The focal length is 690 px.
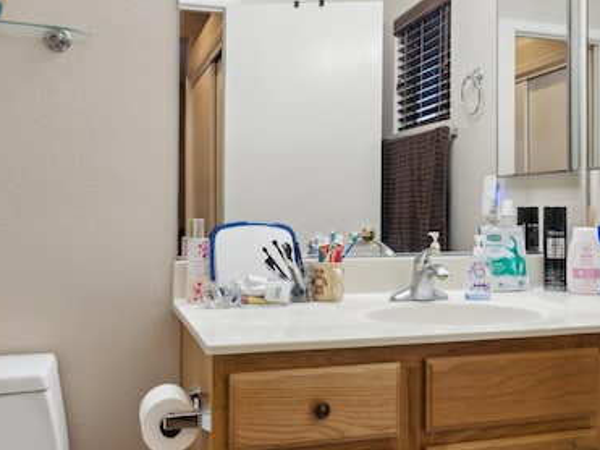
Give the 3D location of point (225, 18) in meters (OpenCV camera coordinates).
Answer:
(-0.19, -0.52, 1.71)

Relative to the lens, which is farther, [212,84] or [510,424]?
[212,84]

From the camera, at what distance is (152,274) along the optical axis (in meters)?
1.70

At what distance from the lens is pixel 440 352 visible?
4.29ft

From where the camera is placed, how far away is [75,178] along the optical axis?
5.36 ft

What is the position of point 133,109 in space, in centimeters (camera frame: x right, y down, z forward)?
(-40, -28, 167)

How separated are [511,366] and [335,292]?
48 cm

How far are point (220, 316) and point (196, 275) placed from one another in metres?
0.20

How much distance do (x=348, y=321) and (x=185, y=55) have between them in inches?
30.4

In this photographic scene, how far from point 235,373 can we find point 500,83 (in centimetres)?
119

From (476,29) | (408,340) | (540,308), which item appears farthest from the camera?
(476,29)

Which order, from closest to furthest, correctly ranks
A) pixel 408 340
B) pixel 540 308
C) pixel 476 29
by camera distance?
1. pixel 408 340
2. pixel 540 308
3. pixel 476 29

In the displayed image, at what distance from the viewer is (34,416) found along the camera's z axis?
4.76 ft

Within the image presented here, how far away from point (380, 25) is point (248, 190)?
572 mm

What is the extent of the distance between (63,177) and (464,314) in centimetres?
102

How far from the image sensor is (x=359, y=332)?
1.29 meters

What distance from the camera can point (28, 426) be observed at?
4.74 feet

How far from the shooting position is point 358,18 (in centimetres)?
181

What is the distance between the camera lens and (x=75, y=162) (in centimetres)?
163

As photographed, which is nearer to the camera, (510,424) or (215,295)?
(510,424)

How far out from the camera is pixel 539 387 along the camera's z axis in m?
1.35

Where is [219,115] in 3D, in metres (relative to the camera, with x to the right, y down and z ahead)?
(-0.20, -0.27, 1.71)

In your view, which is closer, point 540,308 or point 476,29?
point 540,308
